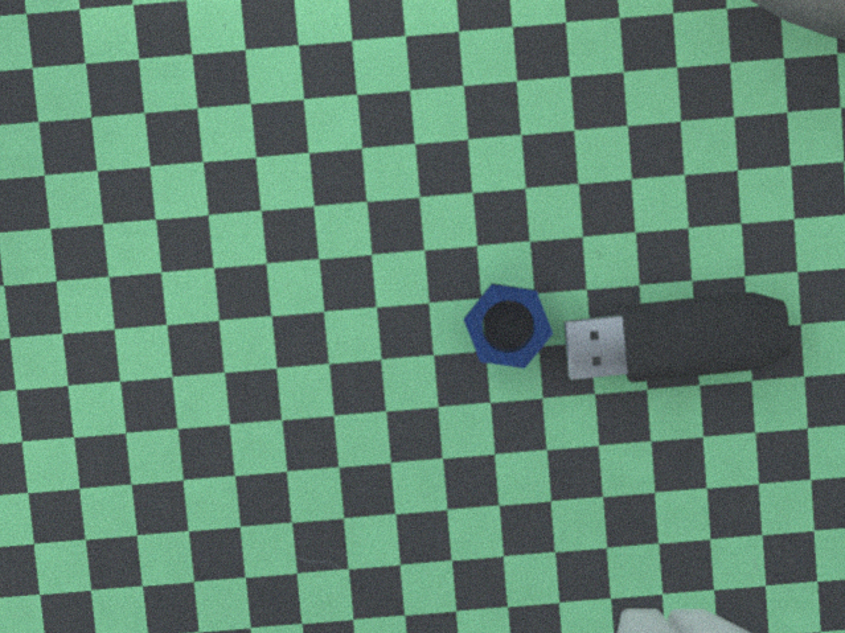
<question>Forward distance along the gripper's pointing direction, fingertips to the plug in centimetres? Digits only.</question>
<answer>8.0</answer>
<question>Forward distance along the gripper's pointing direction, fingertips to the nut in centimetres? Digits only.</question>
<answer>8.1</answer>
<question>Forward distance along the gripper's pointing direction, fingertips to the spot at column 739, row 475 in centimetres? Digits only.</question>
<answer>8.8</answer>
<question>Forward distance along the gripper's pointing direction, fingertips to the spot at column 607, row 165 in centimetres? Digits only.</question>
<answer>9.2</answer>
<question>Forward distance along the gripper's pointing direction, fingertips to the spot at column 802, row 284 in centimetres? Digits only.</question>
<answer>9.1</answer>
<question>How far apart sideways are the gripper tips and the nut, and in what direction in centimetres? Digits only. Positive means right.</question>
<answer>-1.5</answer>
<question>In the image, to point at the nut, up or down for the end effector?</question>
<answer>up</answer>
<question>Quick one: lateral offset from the jaws to the plug in centimetres? Digits only. Positive means right.</question>
<answer>+1.6</answer>
